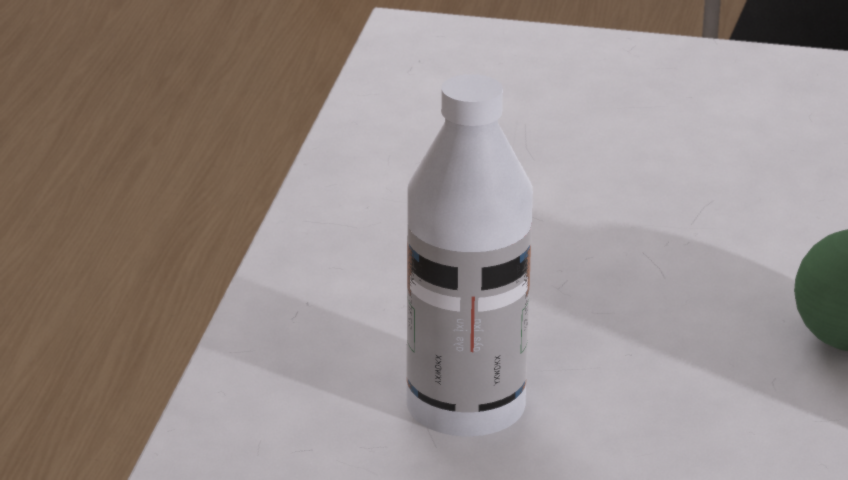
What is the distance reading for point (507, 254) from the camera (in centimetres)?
119.0

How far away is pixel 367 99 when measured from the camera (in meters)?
1.57

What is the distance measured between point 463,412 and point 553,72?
428 mm

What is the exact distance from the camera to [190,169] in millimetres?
3111

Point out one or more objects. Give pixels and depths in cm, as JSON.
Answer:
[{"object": "bottle", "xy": [468, 269], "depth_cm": 118.8}]

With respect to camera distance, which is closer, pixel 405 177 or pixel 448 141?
pixel 448 141

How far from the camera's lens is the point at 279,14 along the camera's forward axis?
11.553 feet

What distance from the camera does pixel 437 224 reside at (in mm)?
1180

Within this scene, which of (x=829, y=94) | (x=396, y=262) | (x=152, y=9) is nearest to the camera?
(x=396, y=262)

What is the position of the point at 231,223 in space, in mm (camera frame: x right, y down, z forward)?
(-240, -21, 2991)

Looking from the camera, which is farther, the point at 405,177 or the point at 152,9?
the point at 152,9

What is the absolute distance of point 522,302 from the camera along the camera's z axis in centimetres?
121.6

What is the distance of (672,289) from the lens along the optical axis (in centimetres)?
136.5

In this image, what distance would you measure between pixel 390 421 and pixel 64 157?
1.95 metres

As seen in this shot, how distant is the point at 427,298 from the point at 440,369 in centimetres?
4.0

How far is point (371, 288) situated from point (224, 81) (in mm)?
1998

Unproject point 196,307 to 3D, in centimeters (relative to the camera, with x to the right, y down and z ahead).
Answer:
(-26.7, 7.9, 282.0)

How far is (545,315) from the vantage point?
4.398ft
